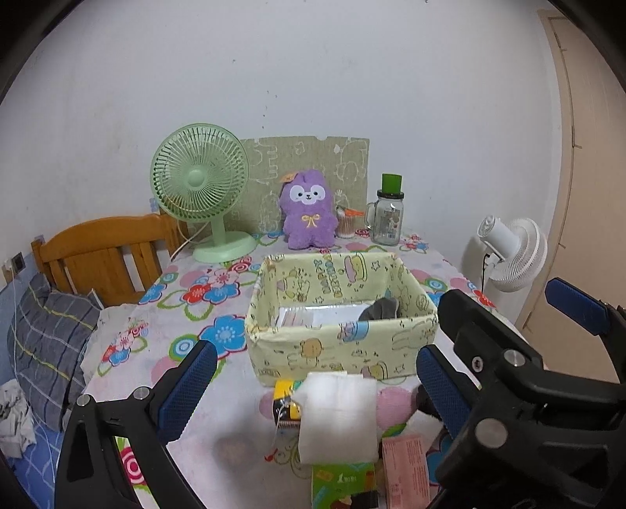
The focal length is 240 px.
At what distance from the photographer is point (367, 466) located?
5.93 inches

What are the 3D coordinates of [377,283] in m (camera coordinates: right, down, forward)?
(0.094, 0.015, 0.356)

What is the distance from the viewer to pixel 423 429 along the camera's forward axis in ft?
0.595

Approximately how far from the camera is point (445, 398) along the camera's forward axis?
75 mm

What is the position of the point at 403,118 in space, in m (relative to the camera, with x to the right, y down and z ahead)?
(0.264, -0.463, 0.575)

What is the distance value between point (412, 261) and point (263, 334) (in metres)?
0.438

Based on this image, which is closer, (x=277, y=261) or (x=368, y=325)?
(x=368, y=325)

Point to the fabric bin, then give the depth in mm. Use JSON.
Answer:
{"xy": [340, 345], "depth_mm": 216}

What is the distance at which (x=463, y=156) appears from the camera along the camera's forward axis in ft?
2.097

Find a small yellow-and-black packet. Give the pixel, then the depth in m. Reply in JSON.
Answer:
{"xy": [285, 403], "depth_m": 0.214}

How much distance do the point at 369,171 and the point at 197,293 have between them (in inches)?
22.12

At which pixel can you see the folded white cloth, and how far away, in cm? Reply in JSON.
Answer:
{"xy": [338, 417], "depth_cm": 18.1}

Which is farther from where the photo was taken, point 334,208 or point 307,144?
point 334,208

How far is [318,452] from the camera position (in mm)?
162

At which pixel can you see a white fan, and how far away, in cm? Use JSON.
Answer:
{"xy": [513, 255], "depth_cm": 61.1}

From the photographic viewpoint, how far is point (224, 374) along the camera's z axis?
0.269 m

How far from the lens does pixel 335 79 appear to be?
50.5 cm

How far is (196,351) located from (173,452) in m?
0.192

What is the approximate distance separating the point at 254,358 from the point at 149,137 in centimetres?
71.3

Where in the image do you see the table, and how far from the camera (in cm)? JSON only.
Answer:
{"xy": [187, 313], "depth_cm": 37.2}

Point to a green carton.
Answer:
(340, 484)

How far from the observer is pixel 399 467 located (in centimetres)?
14.9

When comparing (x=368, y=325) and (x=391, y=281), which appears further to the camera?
(x=391, y=281)
